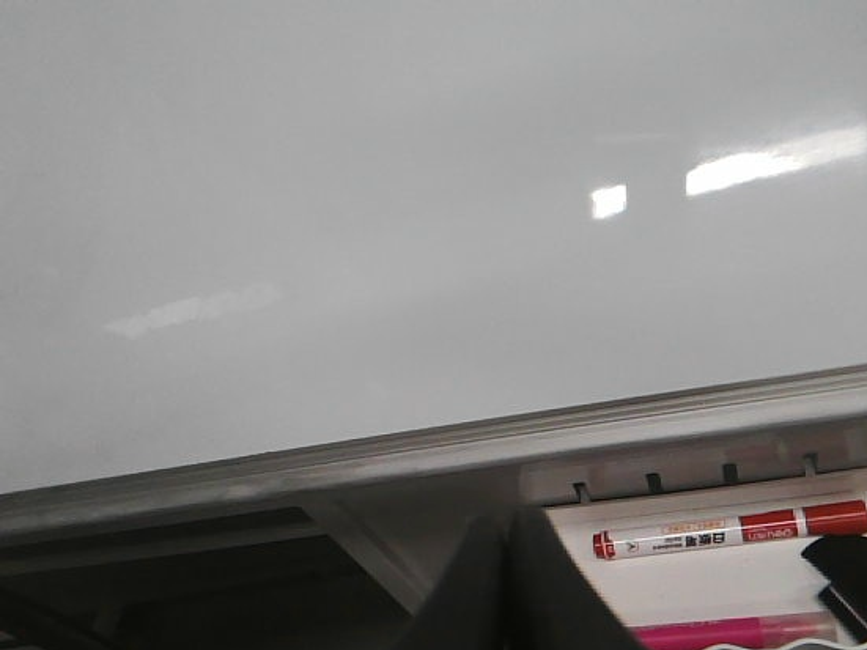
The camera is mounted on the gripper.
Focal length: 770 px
Tell me whether the red marker at [734, 532] is left or right of the end effector.
Answer: right
What's the left-right separation from the fingertips to the pink marker at [718, 635] in centimeters? Just the number. Use signs: + is right.
Answer: 11.1
Which direction and how far sideways to align the fingertips with the white tray at [708, 584] in centimeters? Just the number. Use signs: + is right.
Answer: 11.0
Side of the rail at [631, 417] with respect to the end effector: left or right?
Answer: right
wrist camera vertical offset from the gripper's centerline to the white tray at [708, 584]
In centimeters, please. Just the number. Use signs: + is down.
Answer: 18.7
Along the approach axis only, how far from the fingertips to the red marker at [734, 532] in centimeters? Just the number.
Answer: 26.2
